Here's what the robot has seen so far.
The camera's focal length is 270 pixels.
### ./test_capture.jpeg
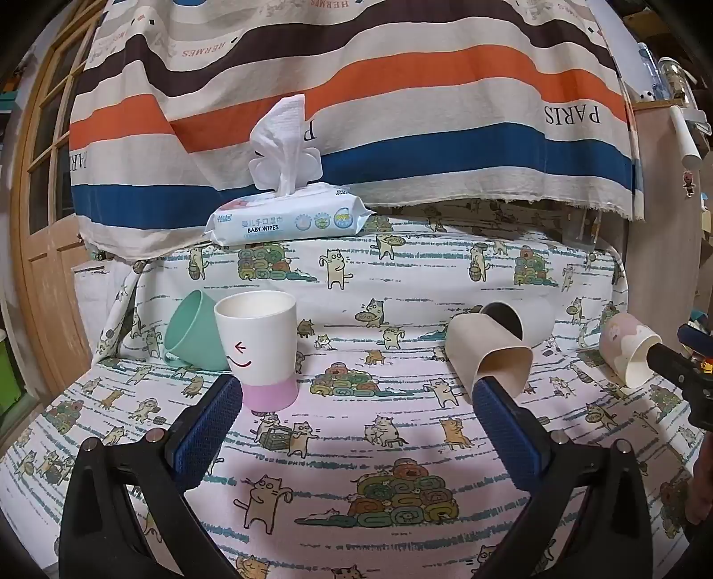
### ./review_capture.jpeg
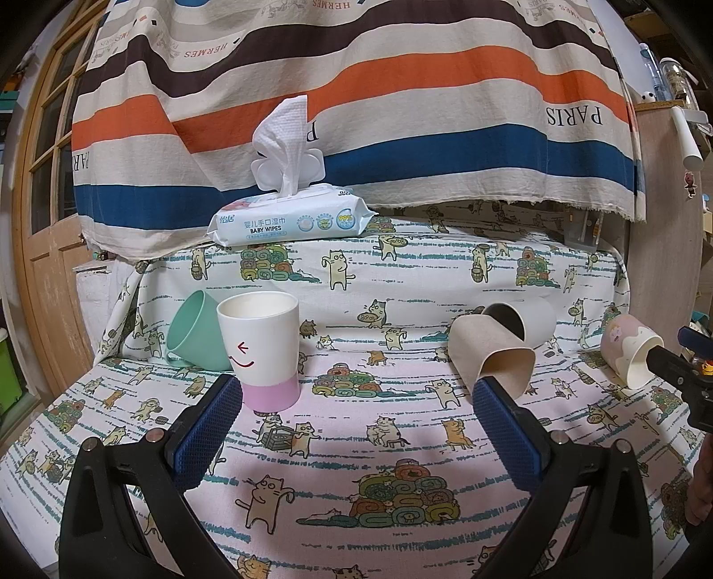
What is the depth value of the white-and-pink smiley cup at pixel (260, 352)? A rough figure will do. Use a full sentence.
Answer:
The z-distance from the camera to the white-and-pink smiley cup at pixel (260, 352) is 22 cm.
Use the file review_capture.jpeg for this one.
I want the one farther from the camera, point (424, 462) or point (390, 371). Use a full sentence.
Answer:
Seen from the camera, of point (424, 462) and point (390, 371) the further one is point (390, 371).
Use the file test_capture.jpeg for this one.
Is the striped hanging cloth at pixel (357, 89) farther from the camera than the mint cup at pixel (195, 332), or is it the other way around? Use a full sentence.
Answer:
Between the striped hanging cloth at pixel (357, 89) and the mint cup at pixel (195, 332), the object deeper in the scene is the striped hanging cloth.
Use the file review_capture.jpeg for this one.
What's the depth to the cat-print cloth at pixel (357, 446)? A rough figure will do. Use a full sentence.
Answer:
The depth of the cat-print cloth at pixel (357, 446) is 21 cm.
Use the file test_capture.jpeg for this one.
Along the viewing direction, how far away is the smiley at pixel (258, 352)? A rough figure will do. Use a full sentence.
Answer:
Relative to the camera, the smiley at pixel (258, 352) sits at a depth of 22 cm.
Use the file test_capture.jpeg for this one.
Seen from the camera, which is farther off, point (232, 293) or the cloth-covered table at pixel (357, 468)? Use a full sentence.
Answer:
Of point (232, 293) and the cloth-covered table at pixel (357, 468), the more distant from the viewpoint is point (232, 293).
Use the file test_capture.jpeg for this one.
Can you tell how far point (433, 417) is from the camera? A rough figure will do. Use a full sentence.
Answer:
The range from the camera to point (433, 417) is 24 cm.
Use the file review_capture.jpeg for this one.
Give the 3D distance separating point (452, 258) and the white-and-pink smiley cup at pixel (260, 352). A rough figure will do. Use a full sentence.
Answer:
The Euclidean distance from point (452, 258) to the white-and-pink smiley cup at pixel (260, 352) measures 27 cm.
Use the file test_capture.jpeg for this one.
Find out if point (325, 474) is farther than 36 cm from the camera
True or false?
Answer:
false
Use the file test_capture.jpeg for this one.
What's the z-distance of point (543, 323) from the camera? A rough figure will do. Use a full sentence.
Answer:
The image puts point (543, 323) at a depth of 31 cm.
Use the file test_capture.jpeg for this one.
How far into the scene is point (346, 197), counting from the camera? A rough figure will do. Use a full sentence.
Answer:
The estimated depth of point (346, 197) from the camera is 33 cm.
